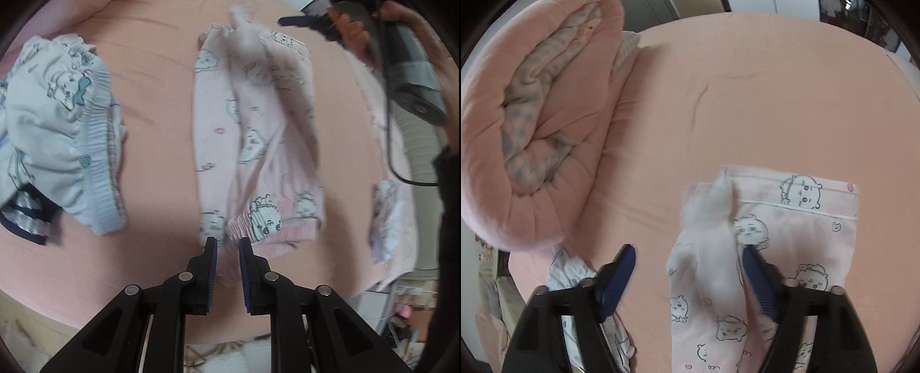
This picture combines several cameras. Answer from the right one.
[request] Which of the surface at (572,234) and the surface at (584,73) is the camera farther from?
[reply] The surface at (572,234)
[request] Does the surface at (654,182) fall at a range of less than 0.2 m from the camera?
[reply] No
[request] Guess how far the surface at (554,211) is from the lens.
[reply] 0.210 m
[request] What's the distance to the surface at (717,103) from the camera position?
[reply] 0.265 m
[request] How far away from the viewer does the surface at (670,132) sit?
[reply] 0.276 m
